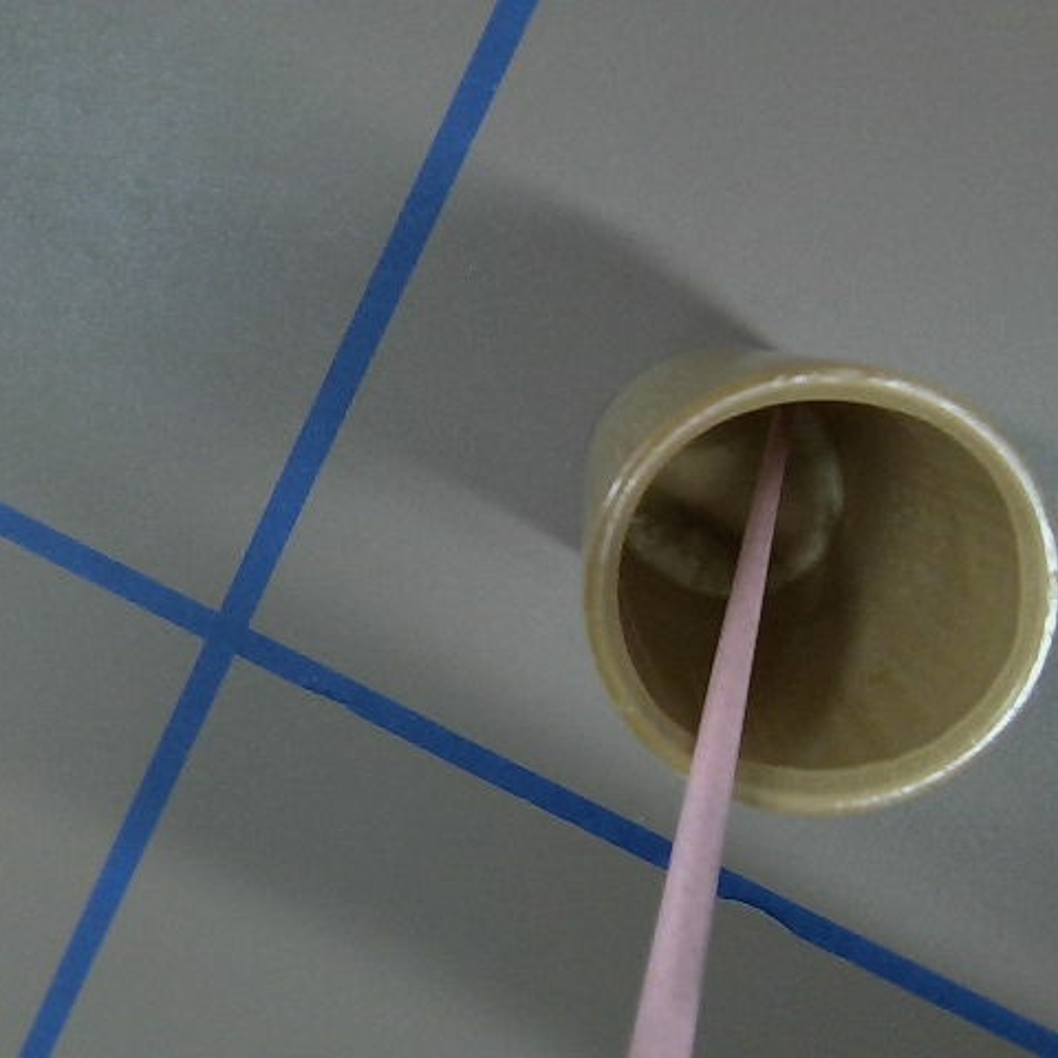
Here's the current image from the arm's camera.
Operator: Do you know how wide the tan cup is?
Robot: 8.1 cm.
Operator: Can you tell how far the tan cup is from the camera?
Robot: 22.6 cm.
